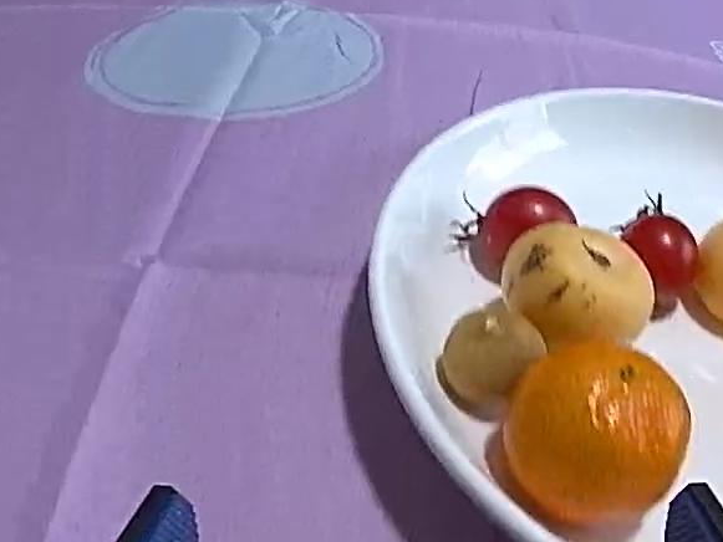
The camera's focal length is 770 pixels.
The true width of the big orange at <599, 427> is 4.7 cm.
Looking at the white plate and the big orange at <599, 427>, the camera sits closer to the big orange.
